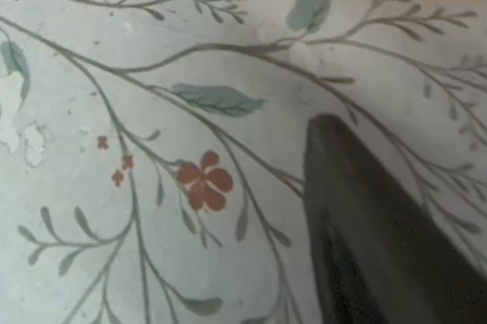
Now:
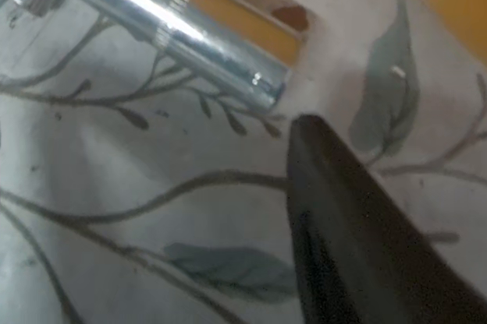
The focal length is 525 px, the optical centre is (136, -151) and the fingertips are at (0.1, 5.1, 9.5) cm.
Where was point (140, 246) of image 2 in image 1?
[158, 85]
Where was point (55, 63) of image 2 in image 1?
out of view
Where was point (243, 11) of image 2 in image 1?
out of view
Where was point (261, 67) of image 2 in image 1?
out of view
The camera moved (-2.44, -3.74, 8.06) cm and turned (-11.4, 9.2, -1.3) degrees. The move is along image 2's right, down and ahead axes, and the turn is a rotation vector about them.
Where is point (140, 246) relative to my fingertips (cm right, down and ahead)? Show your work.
In image 1: (158, 85)
Lens distortion: small
Corrected for the turn = (158, 85) rotated by (11.4, -9.2, 1.3) degrees = (71, -31)
Disparity in y = -31 - 246 = -277 px
Pixels from centre = -31 - (-151) = 120 px
Depth = (focal length · move down - pixels from centre · move ahead) / disparity = (525 · (-3.74) - 120 · 8.06) / (-277) = (-1963.5 - 967.2) / (-277) = -2930.7 / (-277) = 10.6 cm
Right of the camera ≈ 0.1 cm
Down from the camera ≈ 7.5 cm
Offset = (right, down, depth) - fingertips = (0.1, 7.5, 10.6) - (0.1, 5.1, 9.5) = (0.0, 2.4, 1.1) cm
Between the fingers? no
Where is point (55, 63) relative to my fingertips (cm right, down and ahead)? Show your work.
In image 1: out of view, so can't triangulate
Estimated depth ≈ 11.8 cm
Right of the camera ≈ -1.8 cm
Down from the camera ≈ 4.5 cm
Offset = (right, down, depth) - fingertips = (-1.8, 4.5, 11.8) - (0.1, 5.1, 9.5) = (-1.9, -0.6, 2.3) cm
Between the fingers? no
